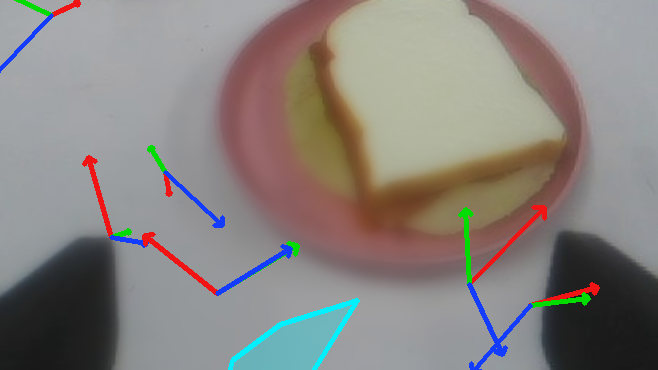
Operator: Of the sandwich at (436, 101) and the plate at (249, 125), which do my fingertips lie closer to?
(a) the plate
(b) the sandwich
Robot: (b) the sandwich
